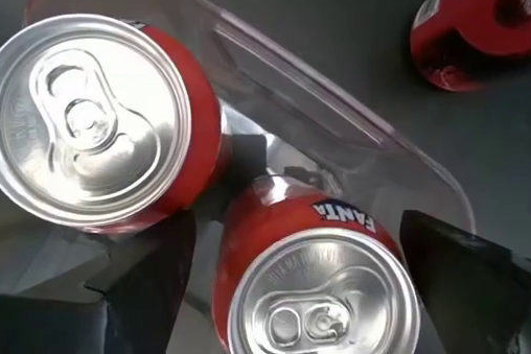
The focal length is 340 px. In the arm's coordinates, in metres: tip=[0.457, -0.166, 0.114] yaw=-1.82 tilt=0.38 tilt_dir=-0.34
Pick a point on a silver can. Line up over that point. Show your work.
Silver can: at (326, 301)
Going straight down, the gripper lands at: (299, 223)
Gap right in the picture ≈ 0.004 m
Gap up in the picture ≈ -0.016 m
Picture right, in the arm's axes = (cos(yaw), sin(yaw)) = (cos(-1.82), sin(-1.82)) = (-0.247, -0.969)
Picture up, in the arm's axes = (-sin(yaw), cos(yaw)) = (0.969, -0.247)
Move = gap right × picture right + gap up × picture up = 0.004 × (-0.247, -0.969) + (-0.016) × (0.969, -0.247) = (-0.016, 0.000) m
Target = tip + move = (0.457, -0.166) + (-0.016, 0.000) = (0.441, -0.166) m
Distance to move = √((-0.016)² + 0.000²) = 0.016 m
Lined up already (within 0.02 m)? 0.016 < 0.02, so yes
